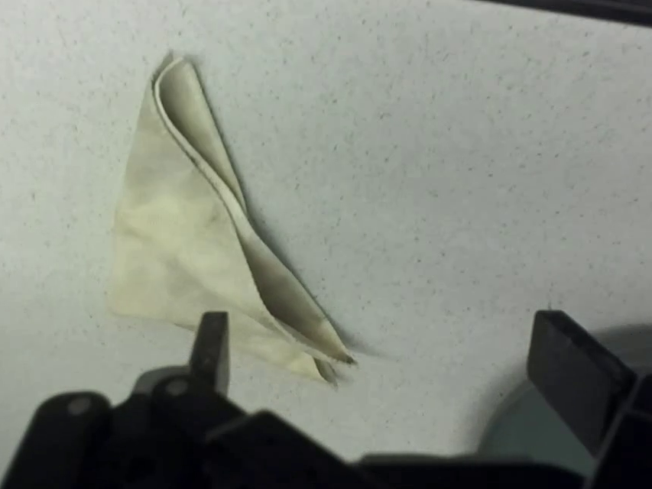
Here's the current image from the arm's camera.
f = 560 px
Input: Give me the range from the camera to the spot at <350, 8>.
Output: The spot at <350, 8> sits about 33.3 cm away.
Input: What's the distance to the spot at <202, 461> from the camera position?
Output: 9.7 cm from the camera.
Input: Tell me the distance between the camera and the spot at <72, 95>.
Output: Approximately 36.9 cm.
